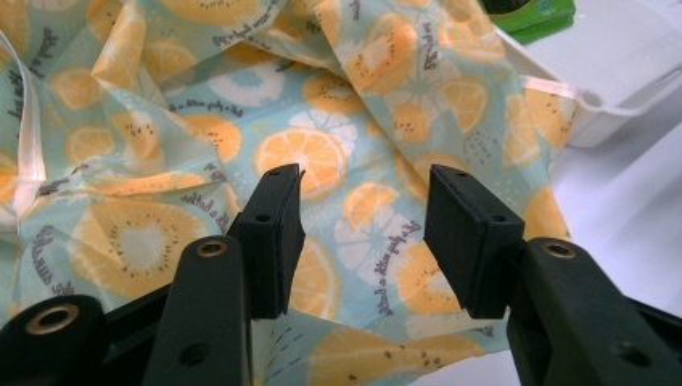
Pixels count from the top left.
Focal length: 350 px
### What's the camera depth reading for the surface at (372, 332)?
14.4 cm

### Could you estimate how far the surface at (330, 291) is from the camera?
15.7 cm

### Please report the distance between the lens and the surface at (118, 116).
14.7 cm

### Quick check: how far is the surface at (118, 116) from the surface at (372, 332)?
14.0 cm

